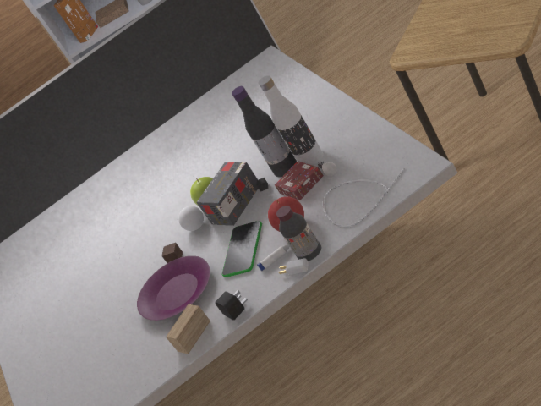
The bottle at pixel 297,234 sits 1.88 meters from the camera.
Measured point to point, the ball at pixel 191,218 and the plate at pixel 173,288 are 0.17 meters apart.
The distance between the lens and the ball at pixel 191,218 is 2.15 meters.
Looking through the camera, the plate at pixel 173,288 is about 2.06 meters away.
The image puts the plug at pixel 295,266 at a depth of 1.90 meters.
Seen from the camera, point 36,134 lies at a depth of 2.50 meters.
Depth-wise, point 391,33 exceeds point 414,144 by 1.92 meters.
Comparing point 9,217 with point 235,202, the nearer to the camera is point 235,202.
